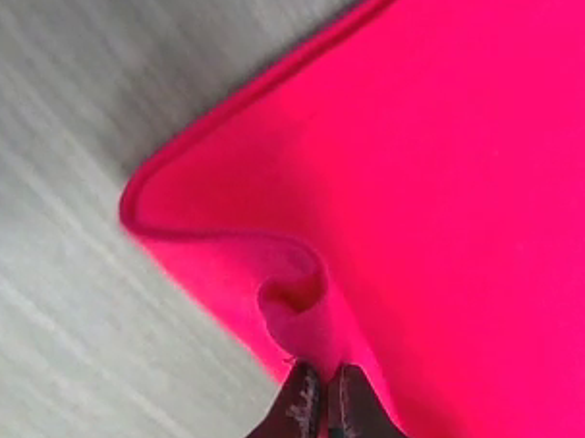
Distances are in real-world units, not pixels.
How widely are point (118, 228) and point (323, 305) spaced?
76 mm

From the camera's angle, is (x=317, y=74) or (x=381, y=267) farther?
(x=381, y=267)

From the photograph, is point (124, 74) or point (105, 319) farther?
point (105, 319)

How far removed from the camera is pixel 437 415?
10.50 inches

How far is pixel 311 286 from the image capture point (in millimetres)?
146

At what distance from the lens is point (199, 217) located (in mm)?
203

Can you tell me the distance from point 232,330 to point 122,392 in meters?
0.038

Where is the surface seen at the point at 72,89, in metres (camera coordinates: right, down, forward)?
(-0.050, -0.029, 0.180)

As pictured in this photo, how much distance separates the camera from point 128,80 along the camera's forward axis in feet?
0.598

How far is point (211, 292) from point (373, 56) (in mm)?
77

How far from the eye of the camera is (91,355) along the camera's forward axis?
21.6 cm

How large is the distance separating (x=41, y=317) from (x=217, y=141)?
0.067 metres

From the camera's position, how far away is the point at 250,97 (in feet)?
0.629

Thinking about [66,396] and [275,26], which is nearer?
[275,26]

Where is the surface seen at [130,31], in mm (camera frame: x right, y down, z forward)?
(-36, -42, 177)

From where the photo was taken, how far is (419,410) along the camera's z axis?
0.263m

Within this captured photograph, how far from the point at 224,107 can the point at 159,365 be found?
8.1 cm

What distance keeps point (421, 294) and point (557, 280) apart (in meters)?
0.051

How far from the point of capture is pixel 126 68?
18.1 cm

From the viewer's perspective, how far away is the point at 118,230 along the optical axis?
0.656ft

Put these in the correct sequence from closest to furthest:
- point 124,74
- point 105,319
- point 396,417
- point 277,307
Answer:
point 277,307 < point 124,74 < point 105,319 < point 396,417

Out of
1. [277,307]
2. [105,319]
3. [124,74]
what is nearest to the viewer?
[277,307]

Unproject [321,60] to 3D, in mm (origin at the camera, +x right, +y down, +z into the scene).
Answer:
(7, -39, 191)
